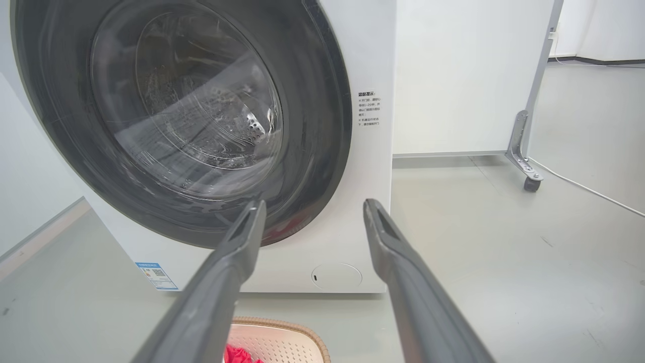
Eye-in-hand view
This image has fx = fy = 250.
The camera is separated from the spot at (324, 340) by 21.4 inches.
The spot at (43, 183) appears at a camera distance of 39.2 inches.
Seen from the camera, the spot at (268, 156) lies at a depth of 16.7 inches.
